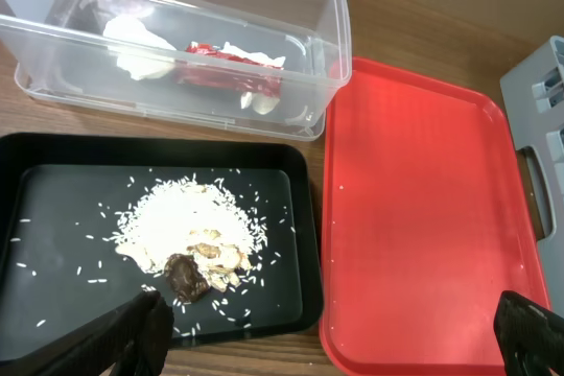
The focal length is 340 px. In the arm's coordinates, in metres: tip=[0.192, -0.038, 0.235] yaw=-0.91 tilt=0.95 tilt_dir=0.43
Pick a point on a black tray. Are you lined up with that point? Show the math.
Black tray: pixel (65, 172)
Where the gripper would land if lowered straight down: (247, 339)
Error right in the picture ≈ -0.185 m
Error up in the picture ≈ 0.138 m
Picture right, in the arm's axes = (cos(yaw), sin(yaw)) = (cos(-0.91), sin(-0.91)) = (0.614, -0.790)
Picture up, in the arm's axes = (-sin(yaw), cos(yaw)) = (0.790, 0.614)
Move = error right * picture right + error up * picture up = -0.185 * (0.614, -0.790) + 0.138 * (0.790, 0.614) = (-0.005, 0.231) m
Goal = tip + move = (0.192, -0.038) + (-0.005, 0.231) = (0.187, 0.193) m
Distance to move = sqrt((-0.005)^2 + 0.231^2) = 0.231 m
Lined up (within 0.02 m)? 0.231 >= 0.02, so no
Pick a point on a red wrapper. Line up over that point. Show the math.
Red wrapper: pixel (213, 77)
Where the gripper would land if lowered straight down: (247, 339)
Error right in the picture ≈ -0.066 m
Error up in the picture ≈ 0.223 m
Picture right, in the arm's axes = (cos(yaw), sin(yaw)) = (cos(-0.91), sin(-0.91)) = (0.614, -0.790)
Picture up, in the arm's axes = (-sin(yaw), cos(yaw)) = (0.790, 0.614)
Move = error right * picture right + error up * picture up = -0.066 * (0.614, -0.790) + 0.223 * (0.790, 0.614) = (0.136, 0.189) m
Goal = tip + move = (0.192, -0.038) + (0.136, 0.189) = (0.328, 0.151) m
Distance to move = sqrt(0.136^2 + 0.189^2) = 0.233 m
Lined up before moving (within 0.02 m)? 0.233 >= 0.02, so no
